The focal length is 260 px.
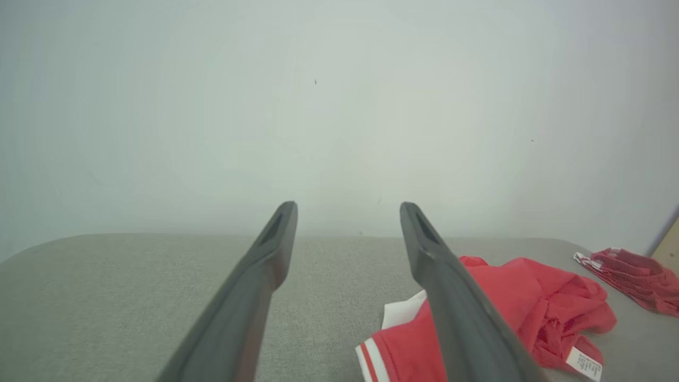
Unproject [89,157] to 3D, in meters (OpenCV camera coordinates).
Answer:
(-0.473, -0.084, 0.464)

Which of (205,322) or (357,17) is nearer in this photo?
(205,322)

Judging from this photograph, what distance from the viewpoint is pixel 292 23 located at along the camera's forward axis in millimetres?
448

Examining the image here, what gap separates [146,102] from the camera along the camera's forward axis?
450 millimetres

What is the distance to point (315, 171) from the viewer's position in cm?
56.4

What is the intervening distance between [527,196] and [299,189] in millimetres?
639

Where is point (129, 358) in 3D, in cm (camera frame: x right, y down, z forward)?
(-18.3, 13.8, 21.3)

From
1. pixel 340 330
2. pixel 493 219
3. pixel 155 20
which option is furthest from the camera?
pixel 493 219

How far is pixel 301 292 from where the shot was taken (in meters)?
0.31

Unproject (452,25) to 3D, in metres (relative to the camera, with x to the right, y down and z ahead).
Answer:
(0.229, -0.356, 0.502)

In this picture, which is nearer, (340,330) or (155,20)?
(340,330)

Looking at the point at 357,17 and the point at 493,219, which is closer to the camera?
the point at 357,17

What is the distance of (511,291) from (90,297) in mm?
440

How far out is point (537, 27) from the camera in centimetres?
53.5

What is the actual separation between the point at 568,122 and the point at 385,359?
2.668 ft

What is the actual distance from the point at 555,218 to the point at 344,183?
69.5cm

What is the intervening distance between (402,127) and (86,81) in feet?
1.96

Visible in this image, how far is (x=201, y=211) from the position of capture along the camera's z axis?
54.9 centimetres

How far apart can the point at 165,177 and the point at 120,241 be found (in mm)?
177

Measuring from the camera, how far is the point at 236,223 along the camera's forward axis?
0.58 metres

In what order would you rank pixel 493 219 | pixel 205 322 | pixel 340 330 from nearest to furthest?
pixel 205 322 → pixel 340 330 → pixel 493 219

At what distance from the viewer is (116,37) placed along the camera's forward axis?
40.3 cm

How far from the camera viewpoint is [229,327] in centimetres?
6.0
